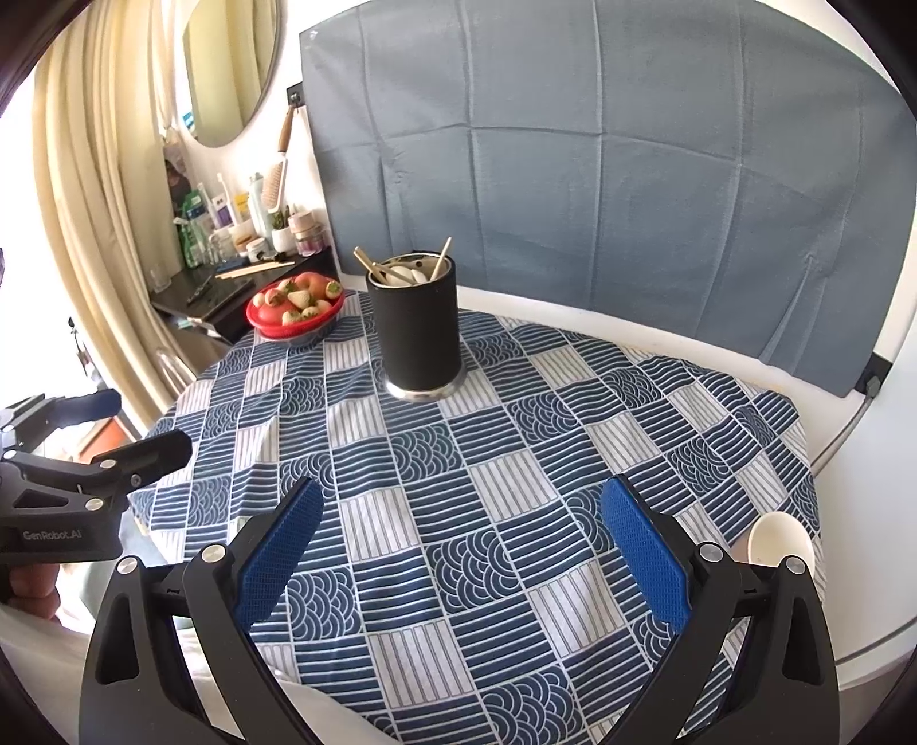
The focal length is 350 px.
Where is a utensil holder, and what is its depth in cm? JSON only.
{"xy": [415, 319], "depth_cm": 38.4}
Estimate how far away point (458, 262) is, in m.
0.639
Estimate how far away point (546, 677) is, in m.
0.207
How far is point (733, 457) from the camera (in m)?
0.342
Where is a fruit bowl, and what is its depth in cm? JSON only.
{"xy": [304, 332], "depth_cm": 51.8}
